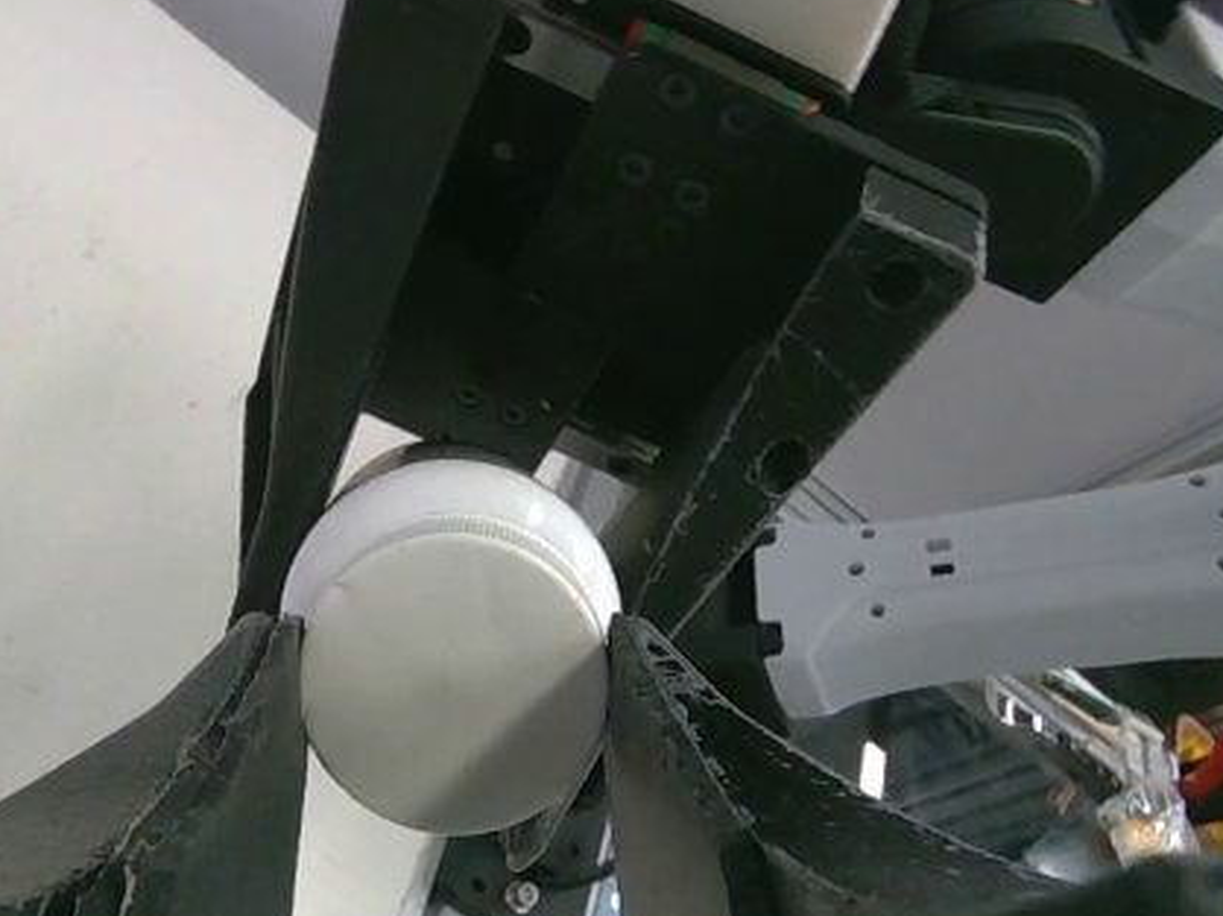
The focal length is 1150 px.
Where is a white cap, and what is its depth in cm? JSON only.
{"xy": [454, 595], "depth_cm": 14.0}
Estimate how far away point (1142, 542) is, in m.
0.379
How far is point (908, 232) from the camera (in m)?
0.159
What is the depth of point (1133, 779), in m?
0.805
